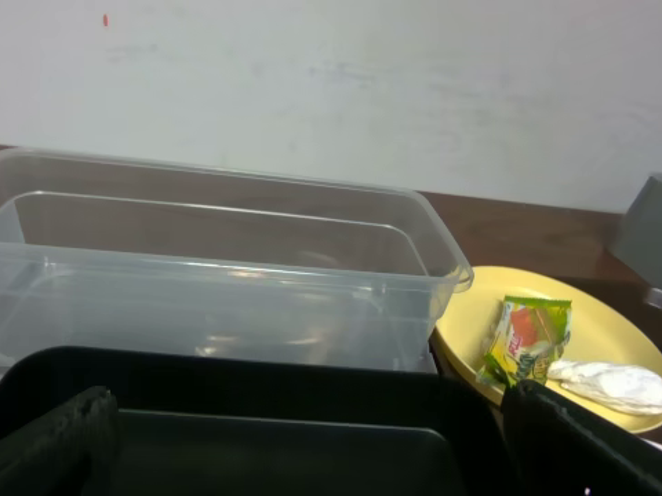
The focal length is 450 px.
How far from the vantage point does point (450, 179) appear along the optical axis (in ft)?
2.045

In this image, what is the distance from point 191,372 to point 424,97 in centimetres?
44.6

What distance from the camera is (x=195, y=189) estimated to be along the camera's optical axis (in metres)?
0.344

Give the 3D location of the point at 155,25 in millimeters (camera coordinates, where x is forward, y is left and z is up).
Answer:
(494, 199, 252)

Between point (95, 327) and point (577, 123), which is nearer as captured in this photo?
point (95, 327)

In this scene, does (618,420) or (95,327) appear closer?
(95,327)

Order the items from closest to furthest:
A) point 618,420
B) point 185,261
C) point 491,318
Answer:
1. point 185,261
2. point 618,420
3. point 491,318

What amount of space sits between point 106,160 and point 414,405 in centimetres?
28.1

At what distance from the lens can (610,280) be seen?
47.9 cm

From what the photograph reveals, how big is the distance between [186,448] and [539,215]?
1.792ft

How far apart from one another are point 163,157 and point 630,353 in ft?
1.773

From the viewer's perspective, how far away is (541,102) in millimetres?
581

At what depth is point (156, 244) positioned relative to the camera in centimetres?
36.8

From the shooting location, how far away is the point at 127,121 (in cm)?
54.3

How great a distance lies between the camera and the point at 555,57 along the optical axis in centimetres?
55.4

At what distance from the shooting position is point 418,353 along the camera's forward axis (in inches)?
11.61

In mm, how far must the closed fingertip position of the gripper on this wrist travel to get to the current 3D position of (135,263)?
167

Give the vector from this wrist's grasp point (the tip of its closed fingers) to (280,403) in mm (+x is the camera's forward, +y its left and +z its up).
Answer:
(178, 25, -61)

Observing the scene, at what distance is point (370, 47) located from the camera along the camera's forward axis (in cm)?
52.7

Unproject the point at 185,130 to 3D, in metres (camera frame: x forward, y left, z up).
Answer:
(0.555, 0.184, 0.148)

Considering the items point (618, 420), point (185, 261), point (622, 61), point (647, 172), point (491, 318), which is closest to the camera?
point (185, 261)

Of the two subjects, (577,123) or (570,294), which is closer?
(570,294)

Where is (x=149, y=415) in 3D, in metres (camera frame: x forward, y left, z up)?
(0.262, 0.109, -0.101)

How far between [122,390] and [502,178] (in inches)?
21.58

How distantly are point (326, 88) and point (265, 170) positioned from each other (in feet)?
0.425

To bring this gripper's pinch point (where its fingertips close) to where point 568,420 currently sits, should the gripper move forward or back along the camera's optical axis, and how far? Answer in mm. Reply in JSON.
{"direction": "back", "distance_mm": 18}

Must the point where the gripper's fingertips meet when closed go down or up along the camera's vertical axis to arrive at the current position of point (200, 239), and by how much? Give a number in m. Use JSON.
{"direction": "up", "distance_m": 0.041}
